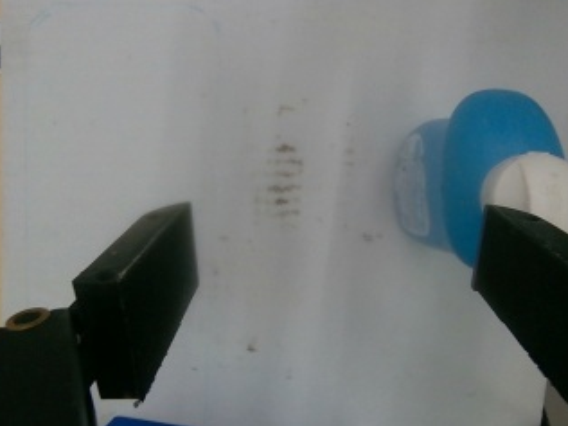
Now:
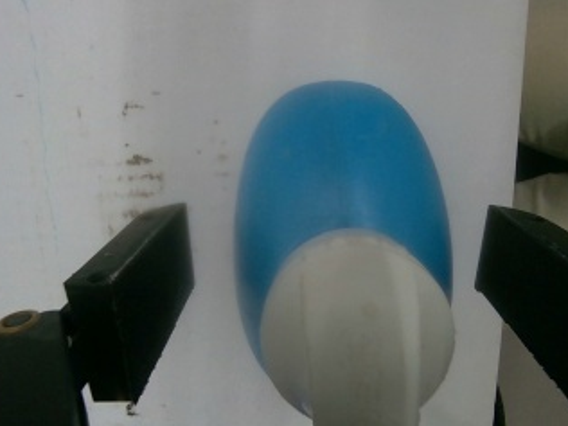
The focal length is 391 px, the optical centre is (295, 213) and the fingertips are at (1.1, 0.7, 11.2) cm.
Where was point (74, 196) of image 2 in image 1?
[232, 172]
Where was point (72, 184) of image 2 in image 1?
[232, 162]
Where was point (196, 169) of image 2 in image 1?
[329, 158]
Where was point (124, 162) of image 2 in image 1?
[274, 149]
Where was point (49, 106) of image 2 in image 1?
[223, 104]
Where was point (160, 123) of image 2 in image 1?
[305, 122]
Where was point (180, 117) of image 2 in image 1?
[321, 119]
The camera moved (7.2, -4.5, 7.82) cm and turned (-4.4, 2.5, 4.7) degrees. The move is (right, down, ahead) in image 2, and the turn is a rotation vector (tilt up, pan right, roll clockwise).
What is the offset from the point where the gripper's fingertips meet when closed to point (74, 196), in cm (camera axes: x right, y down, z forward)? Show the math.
Match in image 1: (232, 172)
Lens distortion: small
Corrected for the turn = (232, 172) rotated by (4.4, -2.5, -4.7) degrees = (209, 147)
Parallax in x = 209 - 74 = 135 px
Pixels from centre = 209 - 295 = -86 px
Depth = (focal length * move right - pixels from centre * move ahead) / parallax = (391 * 7.2 - (-86) * 7.82) / 135 = (2815.2 - (-672.52)) / 135 = 3487.72 / 135 = 25.8 cm
Right of the camera = (x - centre x) * depth / focal length = (74 - 295) * 25.8 / 391 = -14.6 cm
Down from the camera = (y - centre y) * depth / focal length = (196 - 213) * 25.8 / 391 = -1.1 cm
Offset = (right, down, depth) - fingertips = (-14.6, -1.1, 25.8) - (1.1, 0.7, 11.2) = (-15.7, -1.8, 14.6) cm
Would closing now pinch that exact spot? no
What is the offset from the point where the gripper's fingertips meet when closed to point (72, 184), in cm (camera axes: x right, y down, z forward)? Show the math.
Match in image 1: (232, 162)
Lens distortion: small
Corrected for the turn = (232, 162) rotated by (4.4, -2.5, -4.7) degrees = (208, 137)
Parallax in x = 208 - 72 = 136 px
Pixels from centre = 208 - 295 = -87 px
Depth = (focal length * move right - pixels from centre * move ahead) / parallax = (391 * 7.2 - (-87) * 7.82) / 136 = (2815.2 - (-680.34)) / 136 = 3495.54 / 136 = 25.7 cm
Right of the camera = (x - centre x) * depth / focal length = (72 - 295) * 25.7 / 391 = -14.7 cm
Down from the camera = (y - centre y) * depth / focal length = (184 - 213) * 25.7 / 391 = -1.9 cm
Offset = (right, down, depth) - fingertips = (-14.7, -1.9, 25.7) - (1.1, 0.7, 11.2) = (-15.8, -2.6, 14.5) cm
Would closing now pinch that exact spot? no
